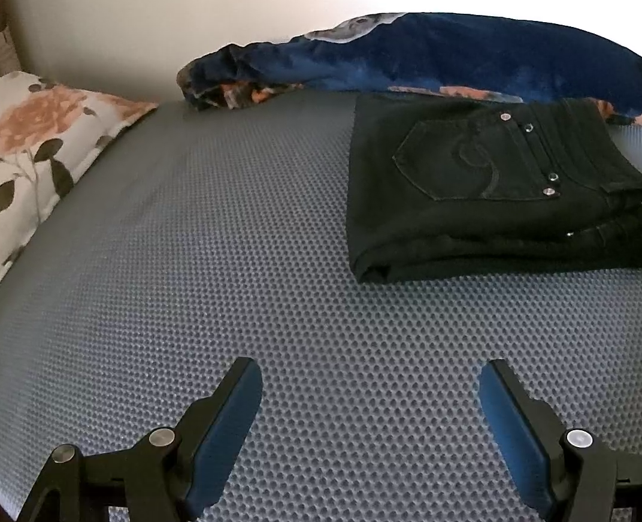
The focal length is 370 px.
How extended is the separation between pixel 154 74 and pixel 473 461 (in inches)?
29.48

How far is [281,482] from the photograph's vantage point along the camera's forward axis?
17.3cm

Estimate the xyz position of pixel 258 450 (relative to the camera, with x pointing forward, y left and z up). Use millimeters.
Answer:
(186, 38, -106)

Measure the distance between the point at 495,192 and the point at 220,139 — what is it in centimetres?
32.4

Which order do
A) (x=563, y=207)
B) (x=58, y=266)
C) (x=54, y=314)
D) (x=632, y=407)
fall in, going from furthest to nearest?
1. (x=58, y=266)
2. (x=54, y=314)
3. (x=563, y=207)
4. (x=632, y=407)

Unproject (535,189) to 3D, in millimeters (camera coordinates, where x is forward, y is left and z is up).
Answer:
(255, -169, 58)

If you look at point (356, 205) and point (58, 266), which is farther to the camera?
point (58, 266)

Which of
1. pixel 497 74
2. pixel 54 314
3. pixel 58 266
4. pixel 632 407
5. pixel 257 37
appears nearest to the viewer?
pixel 632 407

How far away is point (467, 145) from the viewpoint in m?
0.303

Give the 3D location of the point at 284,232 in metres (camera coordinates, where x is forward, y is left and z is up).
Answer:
(0.300, 0.030, 0.023)

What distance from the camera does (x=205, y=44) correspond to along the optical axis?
21.08 inches

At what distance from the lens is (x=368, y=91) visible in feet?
1.468

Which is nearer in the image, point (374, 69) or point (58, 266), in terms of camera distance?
point (58, 266)

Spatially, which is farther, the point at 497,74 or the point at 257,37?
the point at 257,37

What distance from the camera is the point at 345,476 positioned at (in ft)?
0.560

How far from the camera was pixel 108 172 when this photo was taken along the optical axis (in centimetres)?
43.3

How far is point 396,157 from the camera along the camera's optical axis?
1.006 ft

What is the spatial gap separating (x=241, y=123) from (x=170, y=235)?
0.201 meters

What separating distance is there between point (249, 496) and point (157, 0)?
70.7 cm

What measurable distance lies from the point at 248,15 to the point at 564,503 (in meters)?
0.641

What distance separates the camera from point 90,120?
1.480 feet

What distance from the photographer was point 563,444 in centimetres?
6.2

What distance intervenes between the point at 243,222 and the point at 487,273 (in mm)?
204
